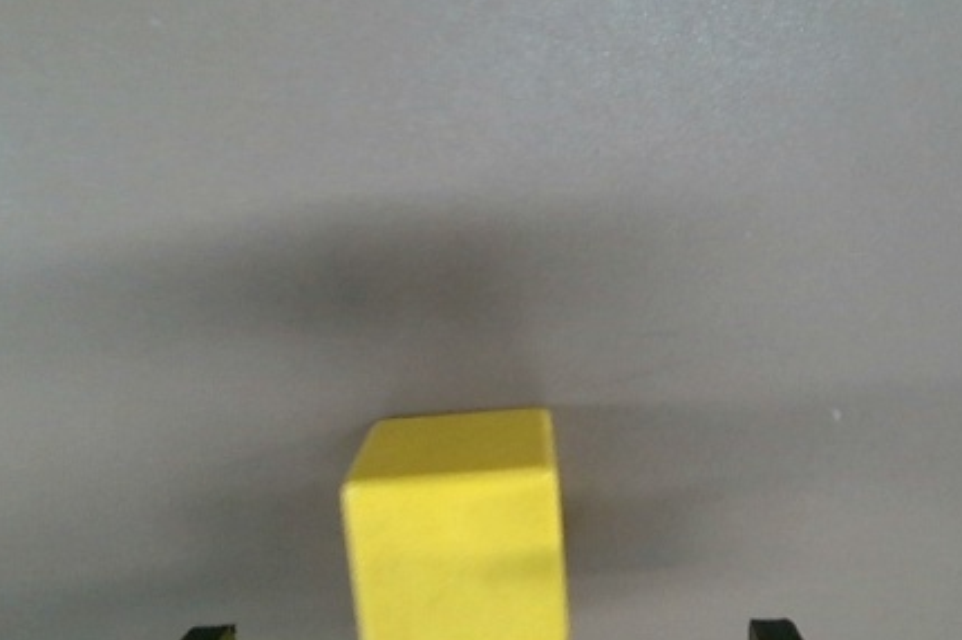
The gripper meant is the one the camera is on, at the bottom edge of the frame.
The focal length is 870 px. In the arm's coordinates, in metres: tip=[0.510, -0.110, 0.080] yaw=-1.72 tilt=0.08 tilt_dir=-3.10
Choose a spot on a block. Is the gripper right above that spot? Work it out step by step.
Block: pixel (459, 542)
Where the gripper would land: (500, 549)
Error right in the picture ≈ -0.009 m
Error up in the picture ≈ 0.002 m
Picture right, in the arm's axes = (cos(yaw), sin(yaw)) = (cos(-1.72), sin(-1.72)) = (-0.149, -0.989)
Picture up, in the arm's axes = (-sin(yaw), cos(yaw)) = (0.989, -0.149)
Move = error right × picture right + error up × picture up = -0.009 × (-0.149, -0.989) + 0.002 × (0.989, -0.149) = (0.003, 0.009) m
Target = tip + move = (0.510, -0.110) + (0.003, 0.009) = (0.513, -0.101) m
Distance to move = √(0.003² + 0.009²) = 0.009 m
Lined up (within 0.02 m)? 0.009 < 0.02, so yes
